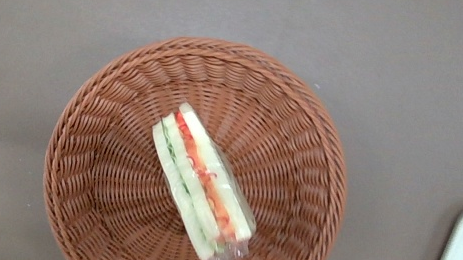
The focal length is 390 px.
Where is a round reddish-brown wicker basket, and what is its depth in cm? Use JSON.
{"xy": [88, 232], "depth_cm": 41.9}
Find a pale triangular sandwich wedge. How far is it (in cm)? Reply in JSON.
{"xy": [201, 185], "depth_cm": 32.8}
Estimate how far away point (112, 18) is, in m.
0.394
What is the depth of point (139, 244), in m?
0.437
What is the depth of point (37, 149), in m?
0.430
